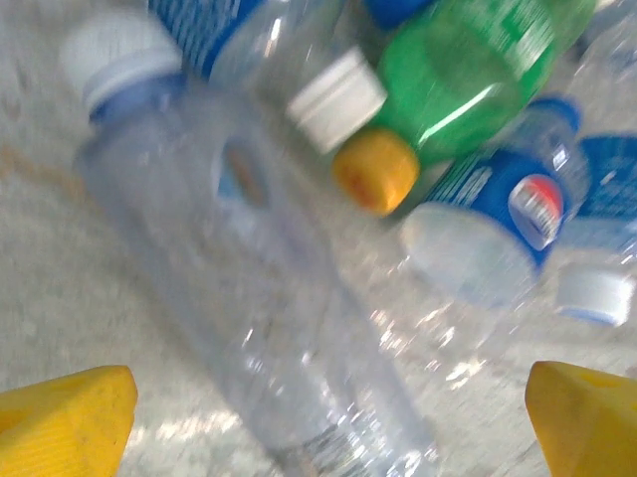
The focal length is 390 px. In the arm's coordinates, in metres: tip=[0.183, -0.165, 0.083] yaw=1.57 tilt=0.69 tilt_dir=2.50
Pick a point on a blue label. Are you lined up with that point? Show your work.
Blue label: at (505, 186)
Spot straight below the gripper: (290, 363)
Error right in the image ≈ 0.083 m
Error up in the image ≈ 0.059 m
Image right, in the arm's axes = (cos(yaw), sin(yaw)) = (cos(1.57), sin(1.57)) = (0.001, 1.000)
Image up, in the arm's axes = (-sin(yaw), cos(yaw)) = (-1.000, 0.001)
Move = error right × image right + error up × image up = 0.083 × (0.001, 1.000) + 0.059 × (-1.000, 0.001) = (-0.059, 0.083) m
Target = tip + move = (0.183, -0.165) + (-0.059, 0.083) = (0.124, -0.082) m
Distance to move = √((-0.059)² + 0.083²) = 0.102 m
Lined up (within 0.02 m)? 0.102 ≥ 0.02, so no
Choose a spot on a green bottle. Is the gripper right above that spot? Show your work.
Green bottle: at (465, 65)
Spot straight below the gripper: (290, 363)
Error right in the image ≈ 0.061 m
Error up in the image ≈ 0.101 m
Image right, in the arm's axes = (cos(yaw), sin(yaw)) = (cos(1.57), sin(1.57)) = (0.001, 1.000)
Image up, in the arm's axes = (-sin(yaw), cos(yaw)) = (-1.000, 0.001)
Move = error right × image right + error up × image up = 0.061 × (0.001, 1.000) + 0.101 × (-1.000, 0.001) = (-0.101, 0.061) m
Target = tip + move = (0.183, -0.165) + (-0.101, 0.061) = (0.082, -0.104) m
Distance to move = √((-0.101)² + 0.061²) = 0.118 m
Lined up (within 0.02 m)? 0.118 ≥ 0.02, so no
